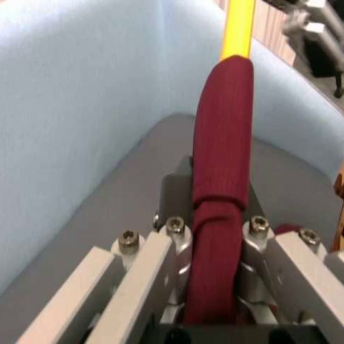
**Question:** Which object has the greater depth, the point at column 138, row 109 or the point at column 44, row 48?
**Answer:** The point at column 138, row 109

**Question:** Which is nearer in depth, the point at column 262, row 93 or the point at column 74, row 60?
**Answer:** The point at column 74, row 60

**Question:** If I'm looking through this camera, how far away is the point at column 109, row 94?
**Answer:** 641 millimetres

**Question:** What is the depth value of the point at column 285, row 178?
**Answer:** 616 millimetres

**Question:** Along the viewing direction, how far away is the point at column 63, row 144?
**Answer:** 571 millimetres

